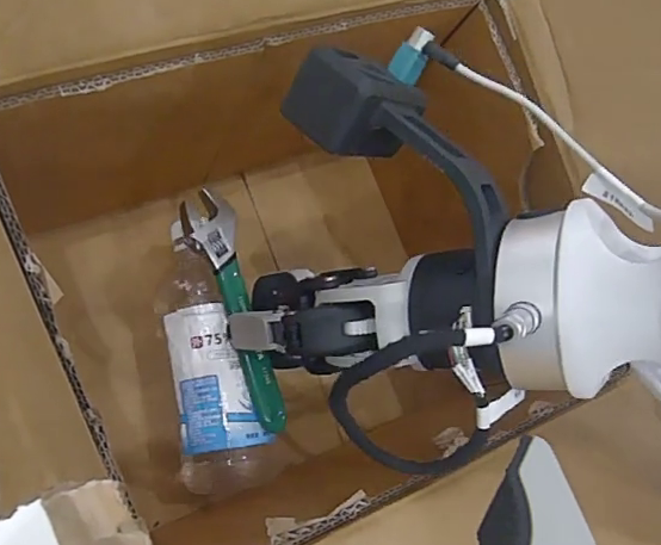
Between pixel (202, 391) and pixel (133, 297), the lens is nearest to pixel (202, 391).
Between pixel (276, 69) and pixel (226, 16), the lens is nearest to pixel (226, 16).
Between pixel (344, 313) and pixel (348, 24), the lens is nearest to pixel (344, 313).
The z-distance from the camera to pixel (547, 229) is 24.4 centimeters.
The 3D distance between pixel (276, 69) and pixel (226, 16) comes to 5.2 centimeters.
